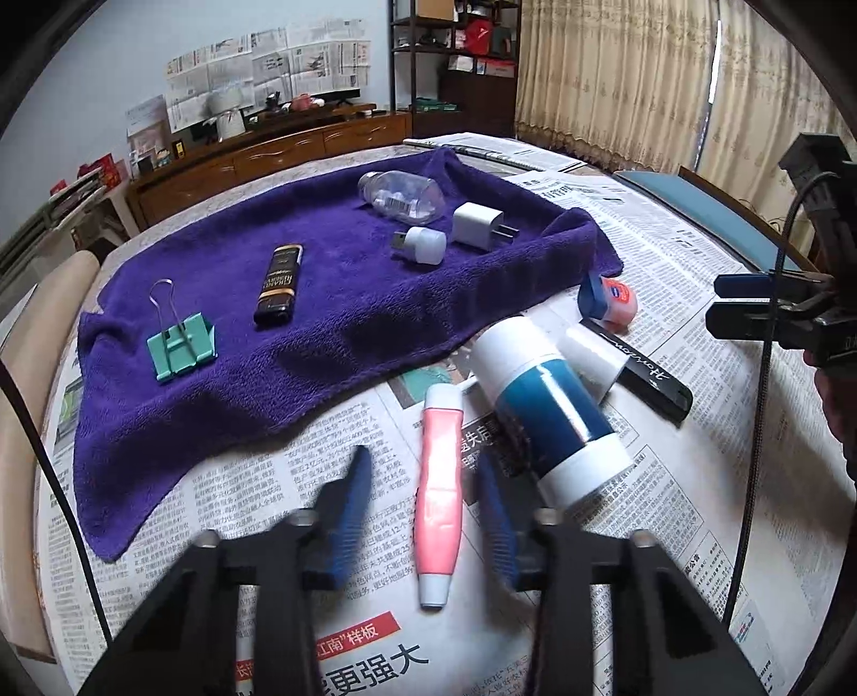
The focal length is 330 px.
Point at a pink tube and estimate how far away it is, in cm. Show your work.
Location: (441, 482)
Endpoints: (416, 496), (462, 499)
Apparent size = √((462 − 416)² + (499 − 496)²) = 46 px
Physical size ≈ 1.6 cm
Depth = focal length × physical size ÷ apparent size = 330 × 1.6 ÷ 46 = 11.5 cm
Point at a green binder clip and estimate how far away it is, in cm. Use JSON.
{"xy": [182, 343], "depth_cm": 14.9}
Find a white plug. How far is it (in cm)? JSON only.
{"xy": [477, 225], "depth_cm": 20.8}
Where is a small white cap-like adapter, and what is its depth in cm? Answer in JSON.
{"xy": [423, 244], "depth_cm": 19.4}
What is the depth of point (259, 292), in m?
0.195
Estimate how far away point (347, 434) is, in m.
0.136
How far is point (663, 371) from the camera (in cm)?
14.4
